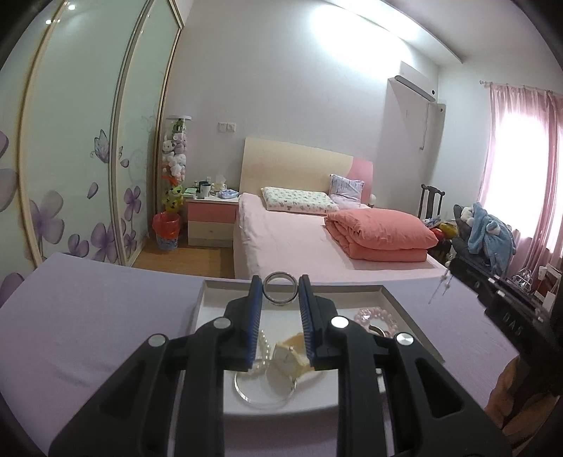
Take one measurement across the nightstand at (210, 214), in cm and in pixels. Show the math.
True size: about 46.3 cm
Opposite edges: (209, 246), (211, 195)
Size in the image = sqrt((211 - 209)^2 + (246 - 195)^2) = 51 px
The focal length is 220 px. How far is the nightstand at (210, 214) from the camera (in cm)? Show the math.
Distance from the camera = focal length * true size / size in the image = 220 * 46.3 / 51 = 199.7 cm
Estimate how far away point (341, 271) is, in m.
1.073
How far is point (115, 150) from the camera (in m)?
0.993
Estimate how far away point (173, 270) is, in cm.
150.0
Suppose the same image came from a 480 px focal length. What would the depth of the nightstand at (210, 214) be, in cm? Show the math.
Distance from the camera = focal length * true size / size in the image = 480 * 46.3 / 51 = 435.8 cm
